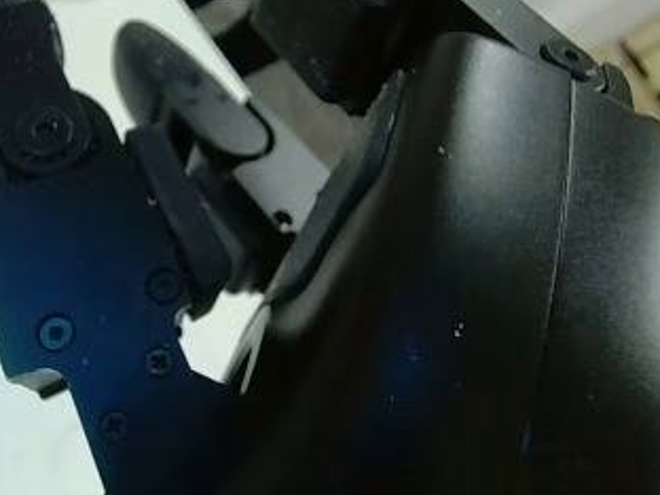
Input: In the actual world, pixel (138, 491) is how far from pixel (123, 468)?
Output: Roughly 0.3 centimeters
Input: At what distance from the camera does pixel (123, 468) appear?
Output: Roughly 7.0 centimeters
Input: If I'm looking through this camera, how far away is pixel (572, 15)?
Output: Roughly 334.9 centimeters
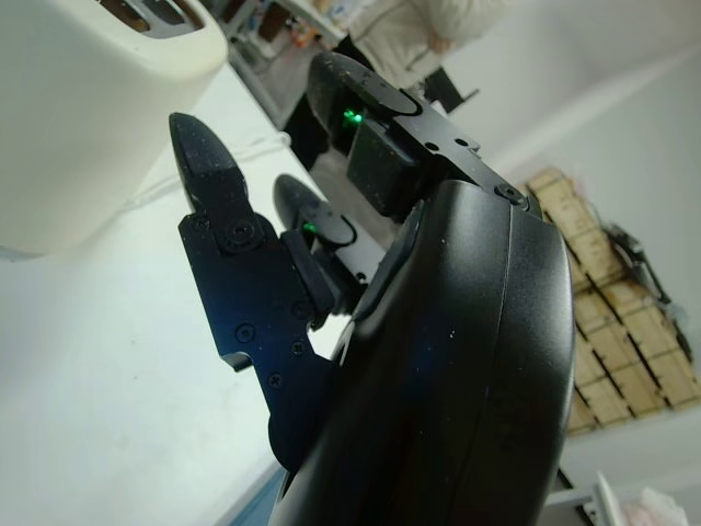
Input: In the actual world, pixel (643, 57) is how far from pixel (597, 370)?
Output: Roughly 278.3 centimeters
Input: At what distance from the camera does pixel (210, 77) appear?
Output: Roughly 18.6 centimeters
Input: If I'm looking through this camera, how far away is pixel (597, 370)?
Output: Roughly 295.0 centimeters
